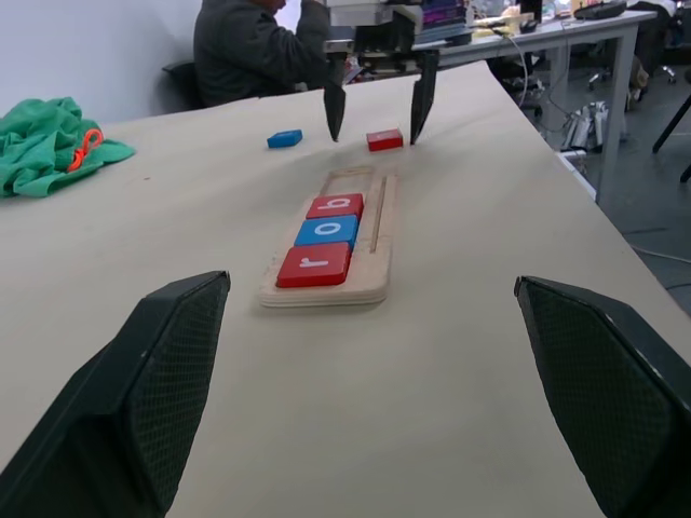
Q: What depth would a depth sensor at the camera report for point (67, 152) (centimetres)?
A: 48.9 cm
Q: Is point (405, 330) nearer the camera than point (219, 172), or is it the reverse?
A: point (405, 330)
Q: Depth to point (387, 241), please. Give it in centimetres.
A: 21.6 cm
Q: what depth is point (547, 366) at
Give it in centimetres.
A: 8.8 cm
Q: Tell me if point (373, 321) is nearer to the camera than 10 cm.
A: no
